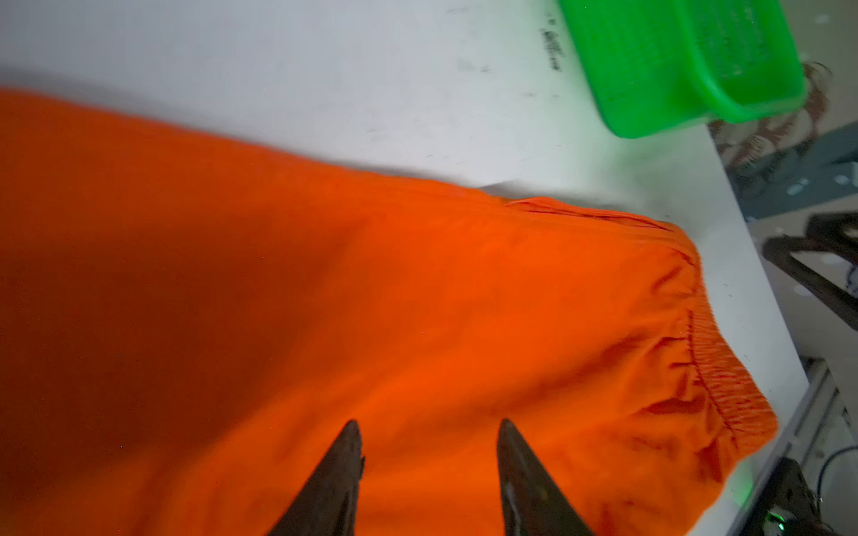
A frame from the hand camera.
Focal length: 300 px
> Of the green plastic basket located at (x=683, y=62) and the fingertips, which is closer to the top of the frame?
the green plastic basket located at (x=683, y=62)
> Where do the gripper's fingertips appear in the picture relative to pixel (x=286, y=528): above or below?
above
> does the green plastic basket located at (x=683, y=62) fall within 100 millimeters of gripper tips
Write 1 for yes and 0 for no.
0
